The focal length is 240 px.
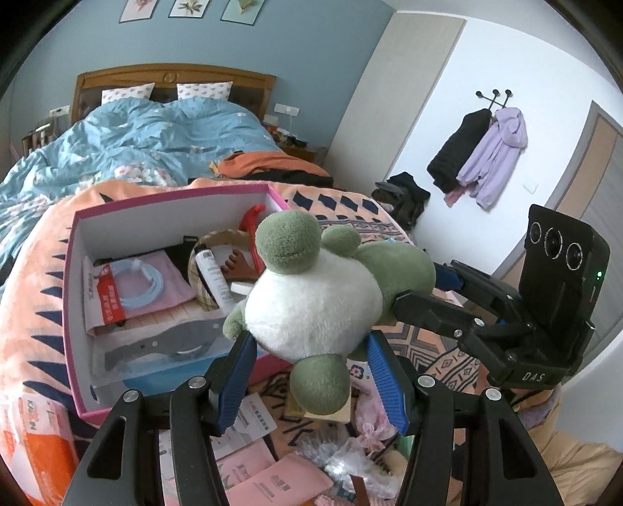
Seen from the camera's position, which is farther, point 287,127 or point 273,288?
point 287,127

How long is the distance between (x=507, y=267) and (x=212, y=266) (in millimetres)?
1534

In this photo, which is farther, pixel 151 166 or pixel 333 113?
pixel 333 113

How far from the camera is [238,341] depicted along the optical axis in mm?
104

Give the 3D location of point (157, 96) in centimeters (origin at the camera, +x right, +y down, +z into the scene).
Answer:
(-118.3, -136.0, 114.6)

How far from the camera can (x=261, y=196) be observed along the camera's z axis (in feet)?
1.183

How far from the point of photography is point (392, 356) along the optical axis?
0.093 m

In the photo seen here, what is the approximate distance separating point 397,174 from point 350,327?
1.990 metres

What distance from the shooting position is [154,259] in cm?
28.9

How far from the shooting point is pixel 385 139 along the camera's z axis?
5.884 feet

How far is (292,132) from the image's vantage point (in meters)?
2.084

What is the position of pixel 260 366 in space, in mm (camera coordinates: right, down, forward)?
(-51, 89, 220)

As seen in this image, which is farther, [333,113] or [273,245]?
[333,113]

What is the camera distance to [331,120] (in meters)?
2.140

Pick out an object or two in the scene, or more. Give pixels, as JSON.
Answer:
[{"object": "pink box", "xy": [84, 405]}]

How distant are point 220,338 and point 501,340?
0.734 ft

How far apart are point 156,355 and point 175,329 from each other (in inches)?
1.36

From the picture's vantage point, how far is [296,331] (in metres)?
0.103
